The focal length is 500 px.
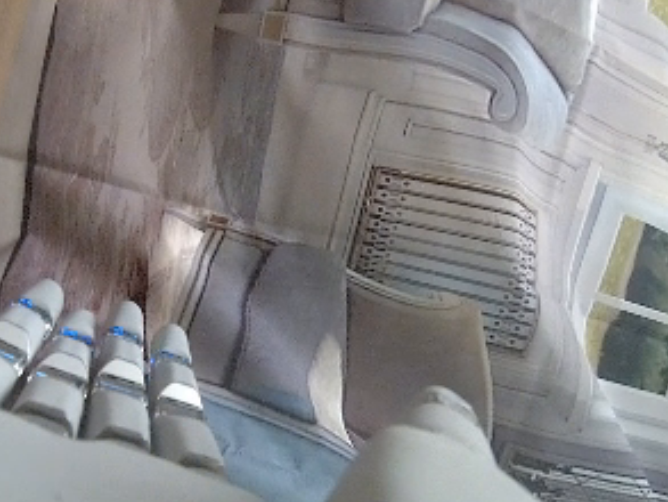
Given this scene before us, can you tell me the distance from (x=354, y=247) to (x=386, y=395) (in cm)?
15.3

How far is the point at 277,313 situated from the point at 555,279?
28.9 cm

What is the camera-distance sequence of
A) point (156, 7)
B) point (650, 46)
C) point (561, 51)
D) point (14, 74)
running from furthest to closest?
point (650, 46), point (561, 51), point (156, 7), point (14, 74)

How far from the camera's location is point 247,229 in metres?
0.548

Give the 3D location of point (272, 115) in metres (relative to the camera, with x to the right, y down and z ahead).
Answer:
(-0.068, -0.127, 0.540)

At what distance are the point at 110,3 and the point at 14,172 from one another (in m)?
0.190

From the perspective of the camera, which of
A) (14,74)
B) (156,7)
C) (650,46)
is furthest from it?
(650,46)

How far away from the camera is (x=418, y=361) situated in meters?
0.566

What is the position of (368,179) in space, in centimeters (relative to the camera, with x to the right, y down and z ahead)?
(2.7, -6.4, 54.5)

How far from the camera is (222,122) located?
54.0cm

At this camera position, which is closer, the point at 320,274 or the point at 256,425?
the point at 256,425

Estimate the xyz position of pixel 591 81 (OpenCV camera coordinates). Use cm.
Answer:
(24.8, -15.4, 63.1)

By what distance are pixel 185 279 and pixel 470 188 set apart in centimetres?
28.9

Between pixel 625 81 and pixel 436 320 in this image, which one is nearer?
pixel 436 320

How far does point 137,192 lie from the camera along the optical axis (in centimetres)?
51.1

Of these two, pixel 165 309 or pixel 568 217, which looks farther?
pixel 568 217

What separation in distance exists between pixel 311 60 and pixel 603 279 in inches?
15.32

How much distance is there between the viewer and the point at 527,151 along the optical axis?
581mm

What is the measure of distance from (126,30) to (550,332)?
0.513 metres

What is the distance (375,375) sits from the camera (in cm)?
56.7

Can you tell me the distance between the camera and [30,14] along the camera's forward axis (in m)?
0.477

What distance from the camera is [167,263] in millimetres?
492

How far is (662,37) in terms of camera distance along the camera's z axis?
2.242 ft
